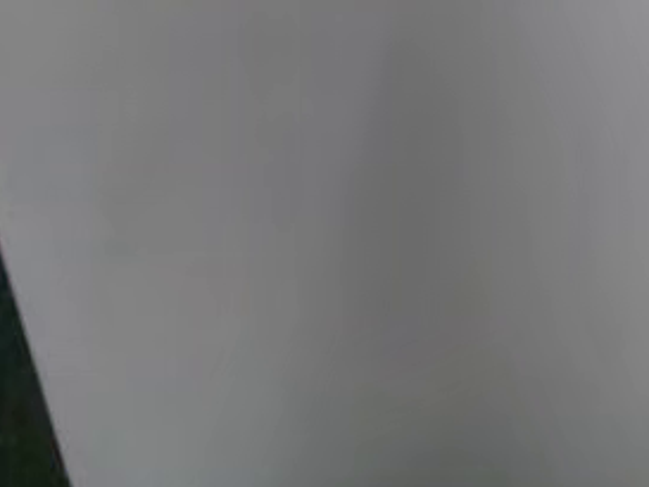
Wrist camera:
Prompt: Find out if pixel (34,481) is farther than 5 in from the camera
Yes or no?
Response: No

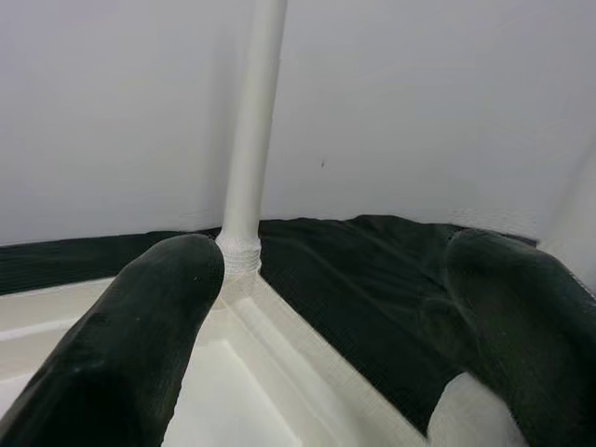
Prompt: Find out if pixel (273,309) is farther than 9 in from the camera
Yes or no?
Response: Yes

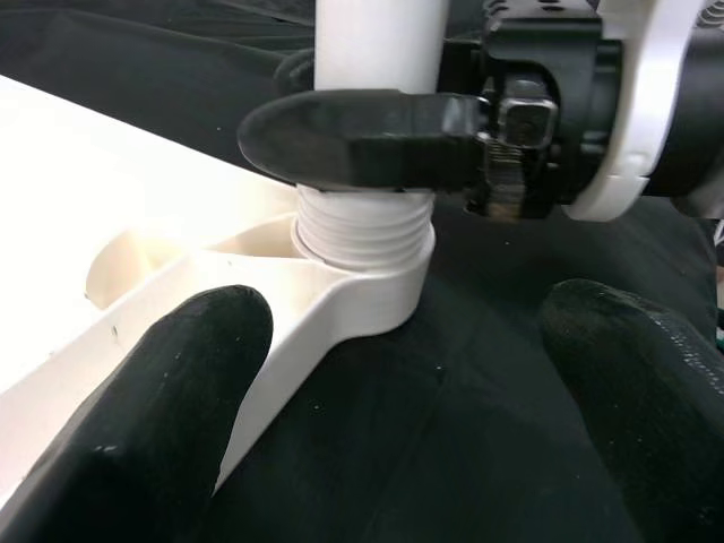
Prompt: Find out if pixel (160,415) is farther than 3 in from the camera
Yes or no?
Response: No

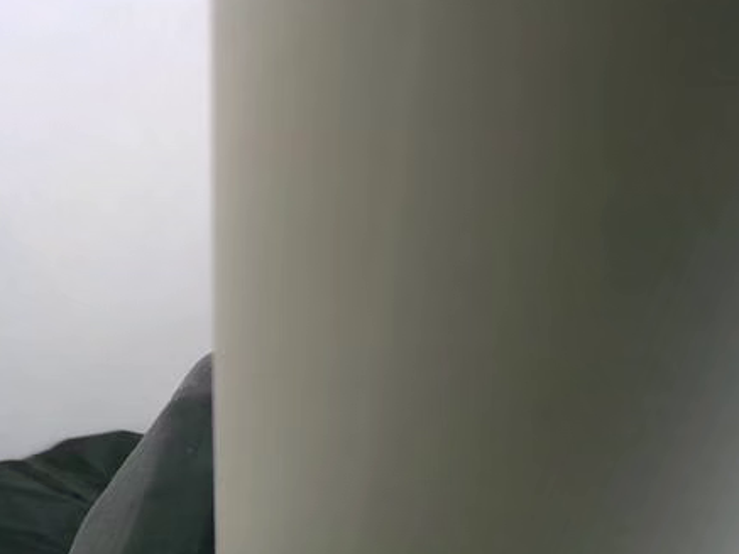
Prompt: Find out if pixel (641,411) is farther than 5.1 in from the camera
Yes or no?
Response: No

